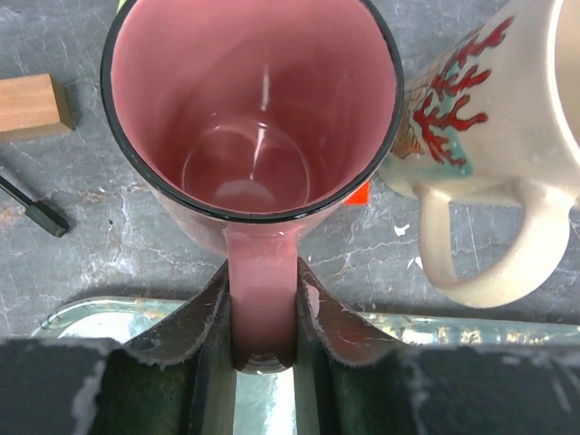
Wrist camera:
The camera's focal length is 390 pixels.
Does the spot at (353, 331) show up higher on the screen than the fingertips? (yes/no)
No
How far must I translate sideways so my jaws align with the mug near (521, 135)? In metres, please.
Right: 0.086 m
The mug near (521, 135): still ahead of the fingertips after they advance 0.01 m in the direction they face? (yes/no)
Yes
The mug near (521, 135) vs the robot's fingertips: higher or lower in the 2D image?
Higher
